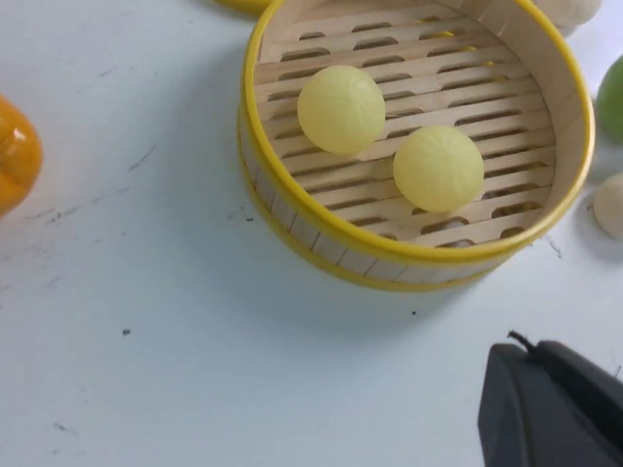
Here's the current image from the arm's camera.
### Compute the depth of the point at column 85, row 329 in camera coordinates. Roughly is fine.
334 mm

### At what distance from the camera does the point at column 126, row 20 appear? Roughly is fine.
418 mm

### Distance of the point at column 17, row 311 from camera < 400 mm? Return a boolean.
true

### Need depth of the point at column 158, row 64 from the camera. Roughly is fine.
410 mm

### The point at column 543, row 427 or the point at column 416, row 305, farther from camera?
the point at column 416, row 305

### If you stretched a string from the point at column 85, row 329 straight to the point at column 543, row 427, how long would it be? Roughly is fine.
297 mm

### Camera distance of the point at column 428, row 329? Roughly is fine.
371 mm

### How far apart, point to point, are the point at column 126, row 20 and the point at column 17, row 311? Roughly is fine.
217 mm

